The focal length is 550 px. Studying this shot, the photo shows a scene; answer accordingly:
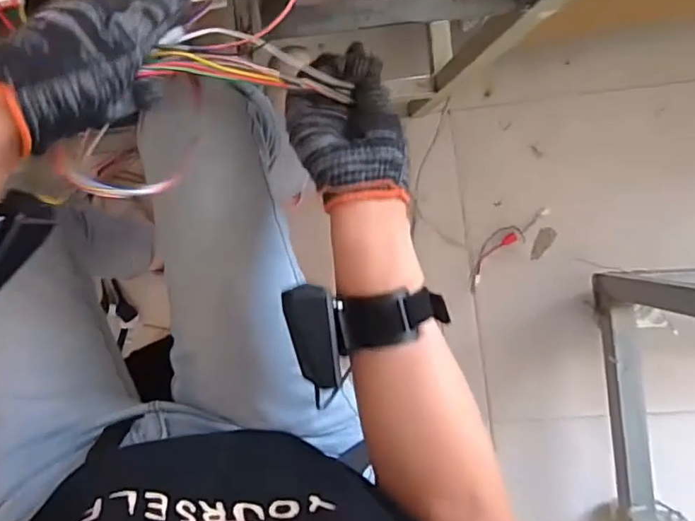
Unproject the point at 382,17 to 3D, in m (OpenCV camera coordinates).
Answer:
(0.031, -0.230, 0.500)

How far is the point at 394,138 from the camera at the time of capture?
15.88 inches

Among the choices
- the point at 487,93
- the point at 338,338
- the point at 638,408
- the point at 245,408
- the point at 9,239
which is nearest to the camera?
the point at 9,239

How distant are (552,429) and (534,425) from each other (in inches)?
1.20

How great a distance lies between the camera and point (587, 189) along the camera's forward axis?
3.771 ft

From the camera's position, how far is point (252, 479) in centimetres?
36.7

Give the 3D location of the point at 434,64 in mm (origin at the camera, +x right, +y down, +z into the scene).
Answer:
(131, -316, 874)

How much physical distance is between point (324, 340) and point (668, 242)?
102.1cm

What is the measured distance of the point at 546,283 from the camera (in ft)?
3.762

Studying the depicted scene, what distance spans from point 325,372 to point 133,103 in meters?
0.221

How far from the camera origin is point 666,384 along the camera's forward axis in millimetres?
1196

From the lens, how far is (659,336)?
1149 millimetres

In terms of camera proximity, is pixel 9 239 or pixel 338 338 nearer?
pixel 9 239

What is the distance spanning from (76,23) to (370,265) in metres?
0.241

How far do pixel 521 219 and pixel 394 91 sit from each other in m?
0.404

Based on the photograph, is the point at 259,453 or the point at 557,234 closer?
the point at 259,453

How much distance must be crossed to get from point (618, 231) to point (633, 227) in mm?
30

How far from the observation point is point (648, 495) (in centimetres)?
102.5

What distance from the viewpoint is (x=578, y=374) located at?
114.4 centimetres

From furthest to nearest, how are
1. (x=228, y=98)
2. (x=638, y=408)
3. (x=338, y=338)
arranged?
(x=638, y=408) > (x=228, y=98) > (x=338, y=338)

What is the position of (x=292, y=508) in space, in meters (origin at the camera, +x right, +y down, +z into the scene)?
(-0.037, 0.141, 0.340)

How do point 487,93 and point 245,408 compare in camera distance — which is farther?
point 487,93

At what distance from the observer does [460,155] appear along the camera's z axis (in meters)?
1.122
